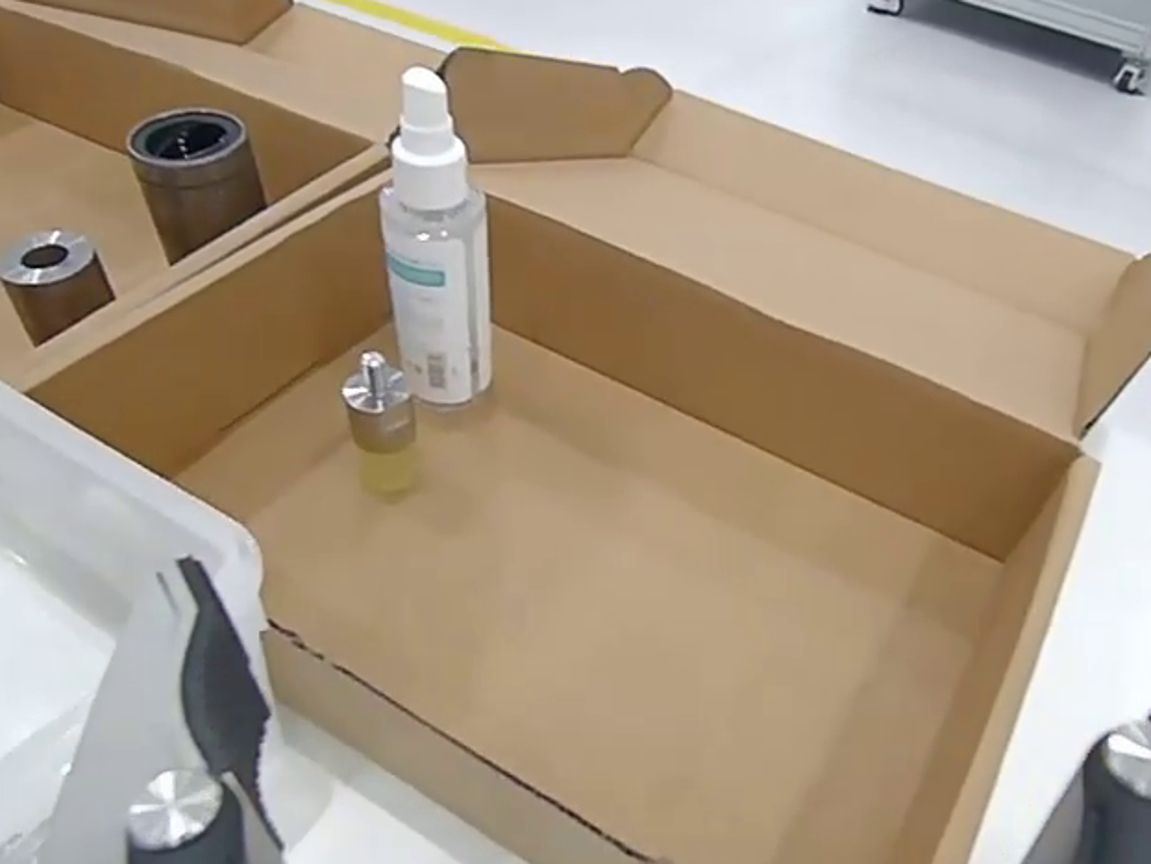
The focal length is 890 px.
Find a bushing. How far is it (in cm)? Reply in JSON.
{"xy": [52, 280], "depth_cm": 35.0}
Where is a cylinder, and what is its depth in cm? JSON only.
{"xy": [198, 180], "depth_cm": 38.5}
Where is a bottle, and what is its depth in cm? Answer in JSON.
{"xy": [428, 258], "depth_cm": 33.7}
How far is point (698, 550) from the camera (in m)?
0.362
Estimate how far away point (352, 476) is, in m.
0.365
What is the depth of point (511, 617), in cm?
32.9
